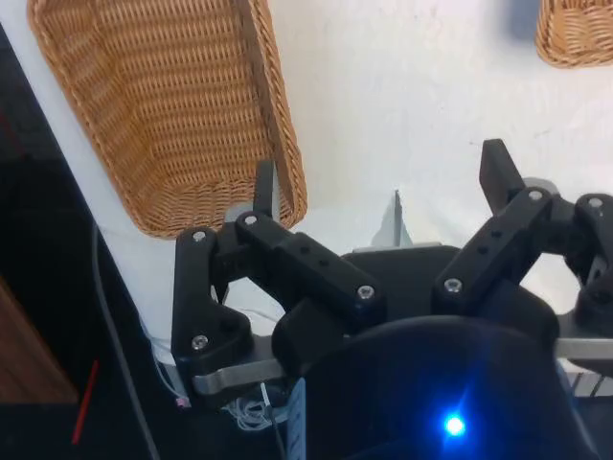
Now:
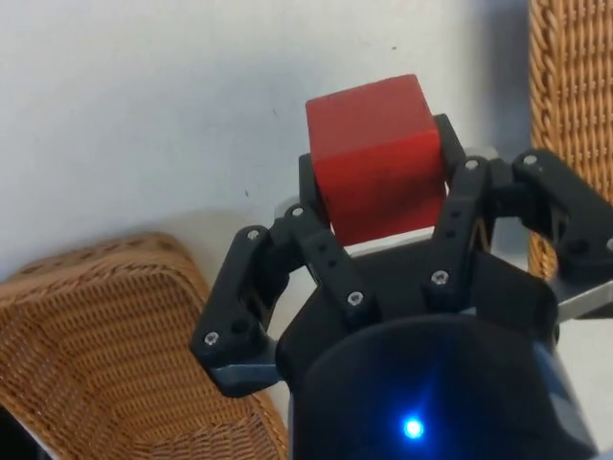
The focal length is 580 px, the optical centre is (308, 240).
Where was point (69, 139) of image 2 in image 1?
out of view
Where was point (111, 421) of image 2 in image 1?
[148, 157]
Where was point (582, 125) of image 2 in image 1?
out of view
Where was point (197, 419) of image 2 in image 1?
[222, 171]
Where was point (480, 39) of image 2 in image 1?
out of view
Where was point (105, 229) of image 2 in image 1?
out of view
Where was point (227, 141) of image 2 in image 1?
out of view
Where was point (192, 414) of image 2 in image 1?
[218, 165]
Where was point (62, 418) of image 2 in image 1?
[112, 134]
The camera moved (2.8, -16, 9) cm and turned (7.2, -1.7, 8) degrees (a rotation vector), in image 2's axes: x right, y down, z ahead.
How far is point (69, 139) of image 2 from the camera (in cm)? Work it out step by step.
Same point in image 1: out of view, so can't triangulate
Depth ≈ 39.6 cm
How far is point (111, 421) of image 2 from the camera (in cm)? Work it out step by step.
Same point in image 1: (148, 157)
Lens distortion: small
With the camera's turn undone = (148, 157) rotated by (-7.2, 1.7, -8) degrees = (163, 252)
Shift in y = 252 - 421 = -169 px
Pixels from centre = 252 - 240 = 12 px
Depth = (focal length × move down - pixels from centre × move ahead) / shift = (580 × (-16) - 12 × 9) / (-169) = (-9280 - 108) / (-169) = -9388 / (-169) = 55.6 cm
